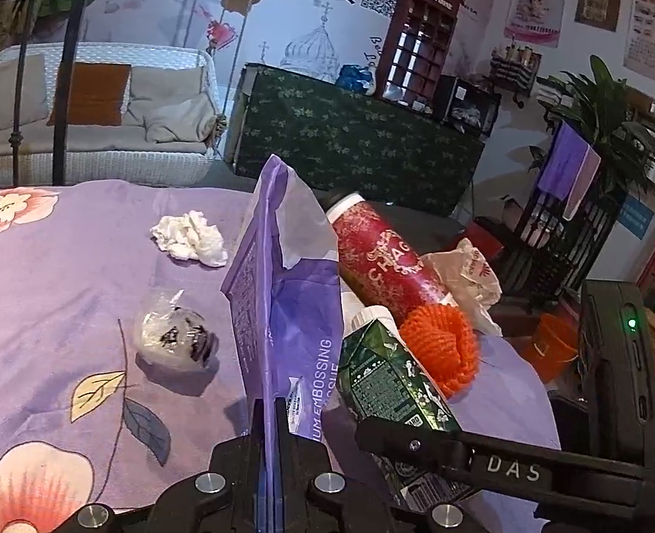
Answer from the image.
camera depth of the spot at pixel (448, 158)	112 inches
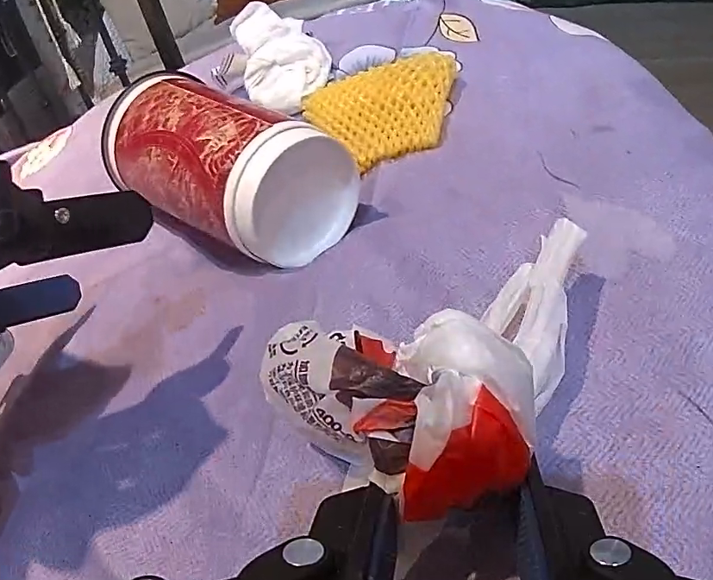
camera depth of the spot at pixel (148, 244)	12 inches
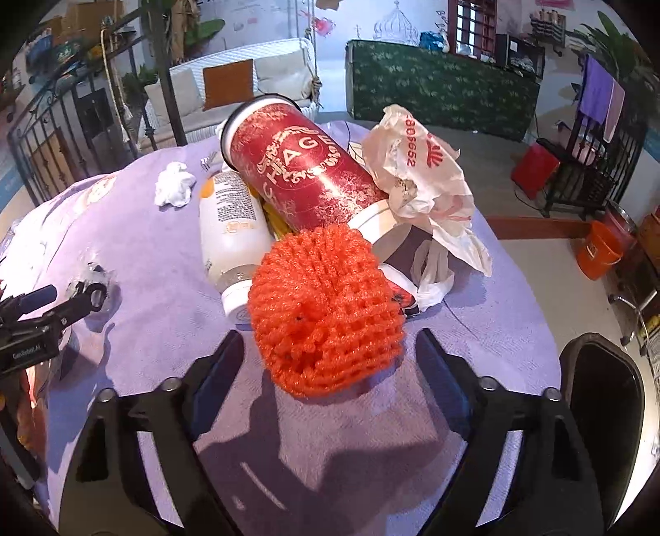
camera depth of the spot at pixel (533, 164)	43 inches
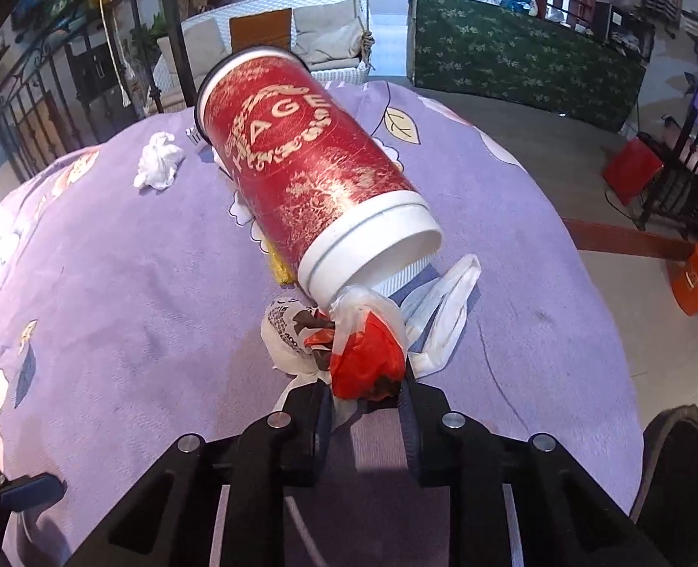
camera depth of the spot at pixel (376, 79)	76 inches
